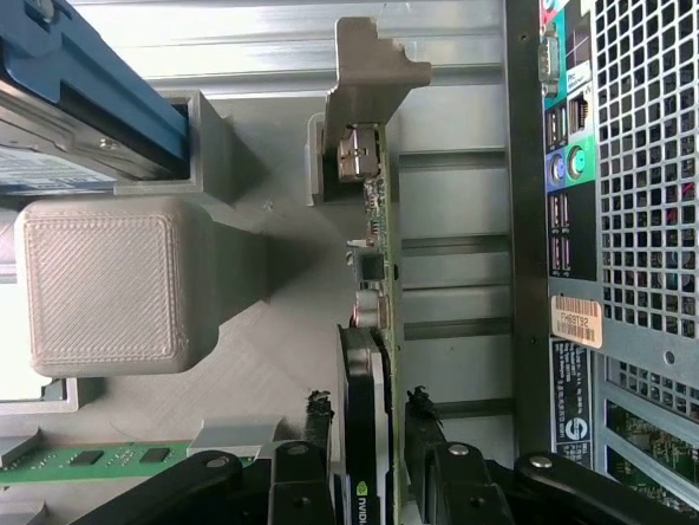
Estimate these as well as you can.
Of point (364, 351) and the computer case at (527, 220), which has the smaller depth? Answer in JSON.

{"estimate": "point (364, 351)"}

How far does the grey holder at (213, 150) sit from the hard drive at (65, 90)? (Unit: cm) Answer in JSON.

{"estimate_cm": 8.8}

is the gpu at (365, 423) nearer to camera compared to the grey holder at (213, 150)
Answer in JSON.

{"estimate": true}

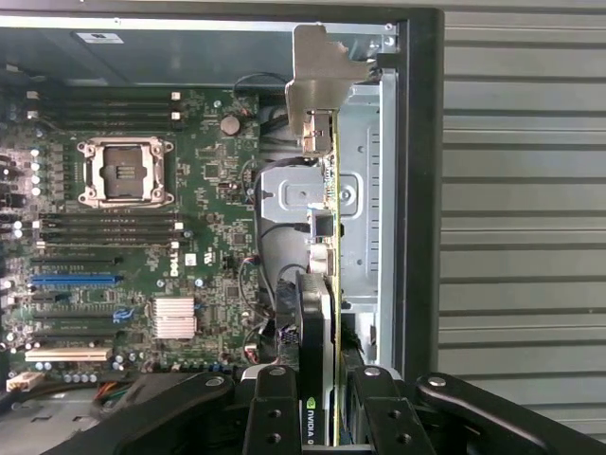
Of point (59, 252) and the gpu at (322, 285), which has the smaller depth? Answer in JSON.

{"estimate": "gpu at (322, 285)"}

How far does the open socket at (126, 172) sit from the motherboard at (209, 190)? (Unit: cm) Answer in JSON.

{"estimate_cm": 9.1}

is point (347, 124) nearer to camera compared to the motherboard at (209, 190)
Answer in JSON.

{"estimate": true}

